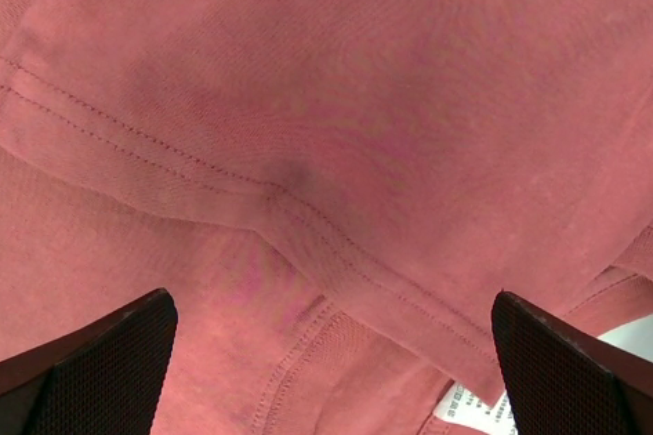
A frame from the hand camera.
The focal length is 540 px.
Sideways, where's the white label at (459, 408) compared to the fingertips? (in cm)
Right 4.9cm
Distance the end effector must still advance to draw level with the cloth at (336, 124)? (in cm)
Around 4.7cm
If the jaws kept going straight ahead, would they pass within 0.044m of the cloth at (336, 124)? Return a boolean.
True
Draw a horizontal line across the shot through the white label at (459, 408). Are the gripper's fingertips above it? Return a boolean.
True
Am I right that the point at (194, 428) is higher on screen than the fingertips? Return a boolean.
False
